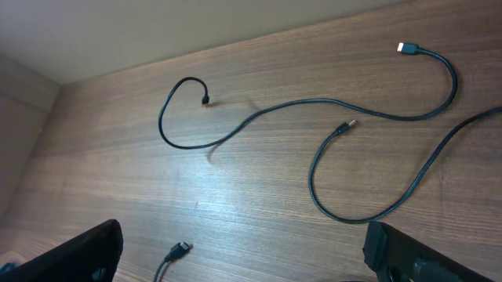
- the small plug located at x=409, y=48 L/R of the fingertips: right
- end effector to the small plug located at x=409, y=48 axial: 354 mm
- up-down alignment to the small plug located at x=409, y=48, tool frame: 39 mm up
